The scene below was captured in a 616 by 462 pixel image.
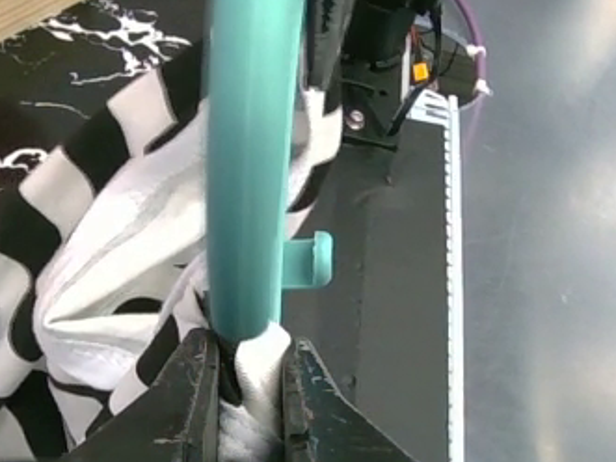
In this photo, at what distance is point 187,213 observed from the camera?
180mm

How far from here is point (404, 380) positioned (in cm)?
43.5

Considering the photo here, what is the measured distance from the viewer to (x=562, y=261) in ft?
1.698

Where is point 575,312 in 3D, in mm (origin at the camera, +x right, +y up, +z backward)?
(180, -55, -497)

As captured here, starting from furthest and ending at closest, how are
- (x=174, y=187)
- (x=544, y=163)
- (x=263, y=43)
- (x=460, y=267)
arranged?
(x=544, y=163) → (x=460, y=267) → (x=174, y=187) → (x=263, y=43)

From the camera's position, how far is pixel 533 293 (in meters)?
0.497

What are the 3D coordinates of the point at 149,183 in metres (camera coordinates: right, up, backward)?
(-0.040, 0.012, -0.183)

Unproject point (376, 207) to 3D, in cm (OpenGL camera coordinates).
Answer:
(4.6, 1.6, -50.2)

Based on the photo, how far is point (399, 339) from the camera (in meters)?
0.449

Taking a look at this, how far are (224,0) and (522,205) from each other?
18.40 inches

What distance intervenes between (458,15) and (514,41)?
0.053m

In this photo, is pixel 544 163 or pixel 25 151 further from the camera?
pixel 544 163

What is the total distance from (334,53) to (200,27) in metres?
0.409

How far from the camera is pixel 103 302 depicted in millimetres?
181

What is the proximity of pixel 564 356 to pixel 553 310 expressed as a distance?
0.034 metres

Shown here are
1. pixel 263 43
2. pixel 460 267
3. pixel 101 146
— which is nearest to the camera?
pixel 263 43

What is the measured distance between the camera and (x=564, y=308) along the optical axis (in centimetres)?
49.7

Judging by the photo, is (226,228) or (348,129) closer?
(226,228)

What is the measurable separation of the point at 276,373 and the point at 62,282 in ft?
0.262

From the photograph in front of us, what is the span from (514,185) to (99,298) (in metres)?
0.423

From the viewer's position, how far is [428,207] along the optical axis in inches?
20.17

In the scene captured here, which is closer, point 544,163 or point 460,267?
point 460,267

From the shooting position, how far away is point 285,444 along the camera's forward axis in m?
0.113
